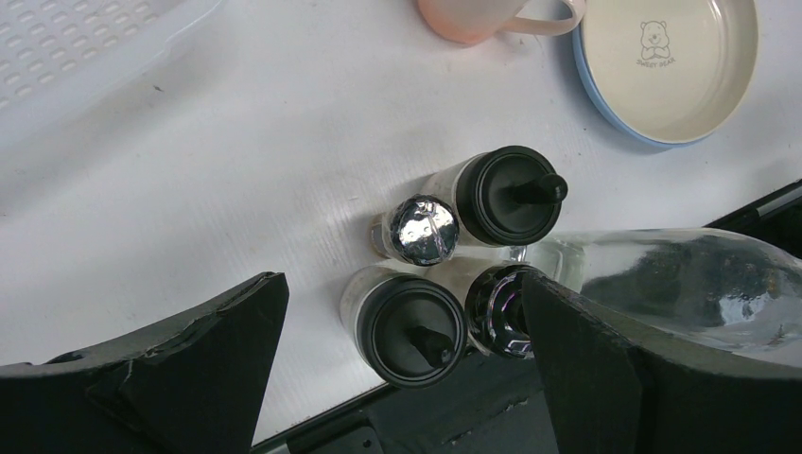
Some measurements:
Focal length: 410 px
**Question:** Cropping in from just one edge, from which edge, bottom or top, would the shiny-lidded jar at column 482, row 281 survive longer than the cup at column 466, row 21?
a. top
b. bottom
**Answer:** a.

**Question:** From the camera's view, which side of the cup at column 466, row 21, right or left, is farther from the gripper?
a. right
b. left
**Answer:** a.

